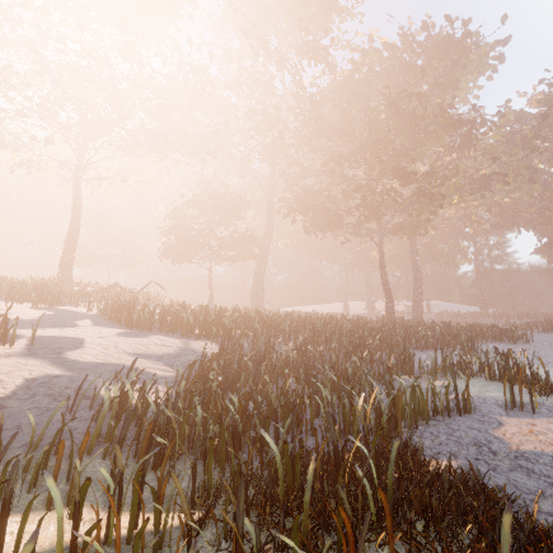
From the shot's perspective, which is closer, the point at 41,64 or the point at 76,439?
the point at 76,439

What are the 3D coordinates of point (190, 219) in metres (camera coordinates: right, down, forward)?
(-8.33, -5.85, 40.80)

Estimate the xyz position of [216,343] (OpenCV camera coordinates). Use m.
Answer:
(-2.54, 2.88, 18.70)

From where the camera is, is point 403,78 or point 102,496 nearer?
point 102,496

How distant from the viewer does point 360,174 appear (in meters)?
44.7

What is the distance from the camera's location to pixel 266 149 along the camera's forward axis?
38.9m

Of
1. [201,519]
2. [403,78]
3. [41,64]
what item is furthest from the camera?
[403,78]

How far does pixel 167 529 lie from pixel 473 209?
190ft

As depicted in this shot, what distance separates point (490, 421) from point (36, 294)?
22.1 metres

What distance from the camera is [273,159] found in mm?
41340

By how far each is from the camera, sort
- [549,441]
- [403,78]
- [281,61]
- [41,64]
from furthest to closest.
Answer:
1. [403,78]
2. [281,61]
3. [41,64]
4. [549,441]

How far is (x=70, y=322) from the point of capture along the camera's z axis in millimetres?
19086

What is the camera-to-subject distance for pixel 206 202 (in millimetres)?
38979

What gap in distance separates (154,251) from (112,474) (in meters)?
67.3

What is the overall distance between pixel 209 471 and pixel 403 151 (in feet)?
113

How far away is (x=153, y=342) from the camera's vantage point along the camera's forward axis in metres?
17.0

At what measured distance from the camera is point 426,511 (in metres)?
4.92

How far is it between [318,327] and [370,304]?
161 ft

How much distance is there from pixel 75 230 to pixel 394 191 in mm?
24360

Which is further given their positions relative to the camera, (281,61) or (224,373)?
(281,61)

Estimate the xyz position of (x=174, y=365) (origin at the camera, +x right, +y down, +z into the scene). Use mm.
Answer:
(-3410, 2970, 14731)

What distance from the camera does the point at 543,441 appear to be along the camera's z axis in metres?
7.57

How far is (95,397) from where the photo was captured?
9235 millimetres
